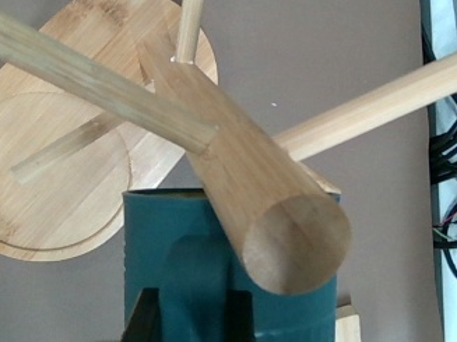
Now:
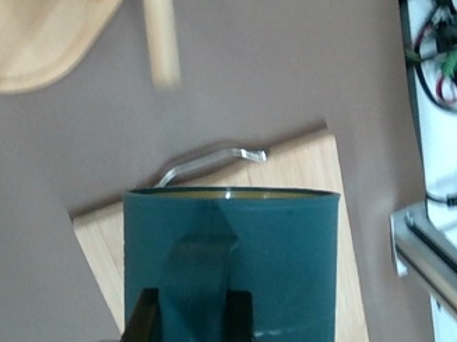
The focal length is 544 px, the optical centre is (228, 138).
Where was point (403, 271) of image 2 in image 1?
out of view
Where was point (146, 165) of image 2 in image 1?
hidden
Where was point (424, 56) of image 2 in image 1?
[452, 238]
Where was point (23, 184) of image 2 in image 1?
out of view
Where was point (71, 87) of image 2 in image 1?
[103, 257]
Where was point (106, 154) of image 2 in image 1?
hidden
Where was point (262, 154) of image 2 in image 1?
hidden
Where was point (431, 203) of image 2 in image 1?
out of view
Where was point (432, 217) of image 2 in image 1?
out of view
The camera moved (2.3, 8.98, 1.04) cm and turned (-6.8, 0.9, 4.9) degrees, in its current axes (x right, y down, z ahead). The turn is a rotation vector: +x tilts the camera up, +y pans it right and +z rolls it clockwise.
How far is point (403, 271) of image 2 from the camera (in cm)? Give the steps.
Match in image 1: out of view, so can't triangulate
Depth ≈ 58.7 cm
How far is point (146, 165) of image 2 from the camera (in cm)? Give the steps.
Match in image 1: hidden, so can't triangulate
Depth ≈ 45.9 cm
